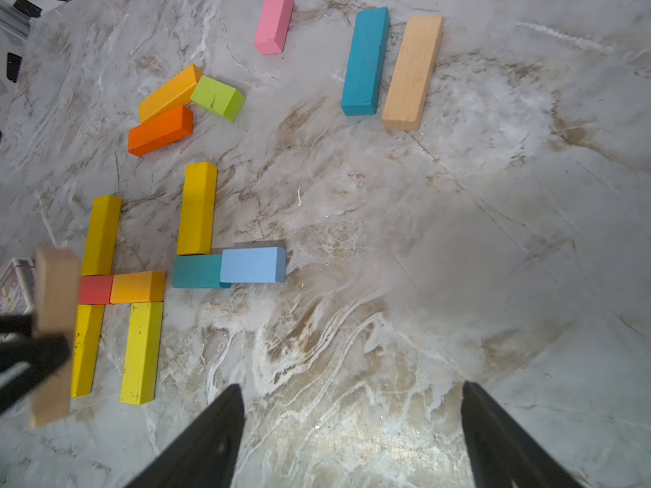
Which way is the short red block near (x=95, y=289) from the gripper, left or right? Easy: left.
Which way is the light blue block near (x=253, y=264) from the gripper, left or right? Easy: left.
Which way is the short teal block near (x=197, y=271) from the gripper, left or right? Easy: left.
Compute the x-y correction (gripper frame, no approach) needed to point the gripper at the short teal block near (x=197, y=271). Move the gripper 5.9 inches left and 2.0 inches down.
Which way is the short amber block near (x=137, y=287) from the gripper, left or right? Easy: left.
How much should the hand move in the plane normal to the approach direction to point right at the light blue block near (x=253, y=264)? Aligning the claw with the light blue block near (x=253, y=264) in the end effector's frame takes 3.5 inches left and 1.4 inches down.
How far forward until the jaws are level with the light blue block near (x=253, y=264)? About 5.6 inches, forward only.
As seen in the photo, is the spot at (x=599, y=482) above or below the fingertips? The spot at (x=599, y=482) appears below the fingertips in the photo.
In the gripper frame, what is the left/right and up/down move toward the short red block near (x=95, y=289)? The sideways and vertical offset from the gripper's axis to the short red block near (x=95, y=289) is 11.4 inches left and 3.6 inches down.
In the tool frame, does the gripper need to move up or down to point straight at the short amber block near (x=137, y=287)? It's down in the gripper's frame.
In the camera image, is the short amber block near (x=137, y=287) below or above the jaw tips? The short amber block near (x=137, y=287) appears above the jaw tips in the camera image.
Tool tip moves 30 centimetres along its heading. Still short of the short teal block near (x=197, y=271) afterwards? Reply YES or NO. NO
